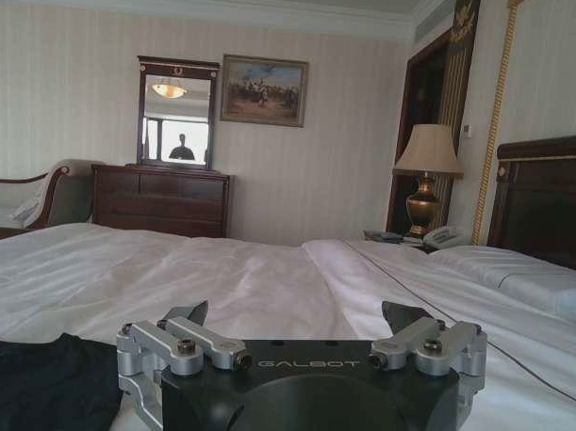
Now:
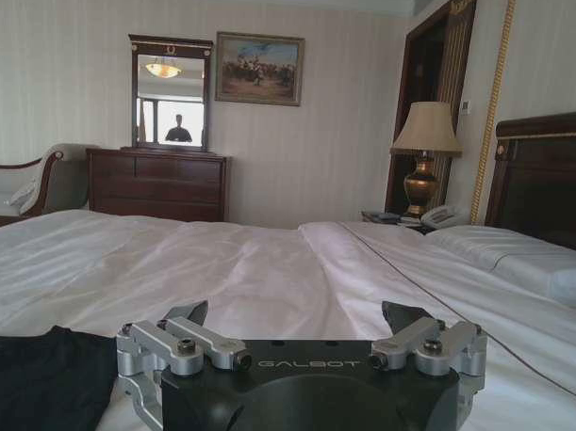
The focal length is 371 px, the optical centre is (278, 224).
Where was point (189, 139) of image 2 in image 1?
[193, 158]
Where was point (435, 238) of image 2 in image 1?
[438, 257]
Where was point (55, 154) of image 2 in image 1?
[60, 169]
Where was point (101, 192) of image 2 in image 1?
[104, 208]
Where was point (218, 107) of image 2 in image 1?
[222, 127]
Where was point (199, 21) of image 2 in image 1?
[206, 44]
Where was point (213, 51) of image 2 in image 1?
[219, 73]
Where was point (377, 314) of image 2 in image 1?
[384, 328]
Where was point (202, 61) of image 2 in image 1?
[208, 82]
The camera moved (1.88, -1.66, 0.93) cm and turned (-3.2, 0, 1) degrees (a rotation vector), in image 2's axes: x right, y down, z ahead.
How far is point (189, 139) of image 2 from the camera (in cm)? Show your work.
Same point in image 1: (193, 158)
Lens distortion: small
With the camera's turn undone = (193, 158) rotated by (3.2, 0, -1) degrees = (191, 138)
Disparity in x = 191 - 189 = 2 px, too small to triangulate
Depth by eye ≈ 350.2 cm
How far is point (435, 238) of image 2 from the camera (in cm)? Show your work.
Same point in image 1: (438, 257)
Lens distortion: small
With the camera's turn undone = (438, 257) rotated by (3.2, 0, -1) degrees = (438, 233)
Disparity in y = 233 - 238 = -5 px, too small to triangulate
Depth by eye ≈ 166.0 cm
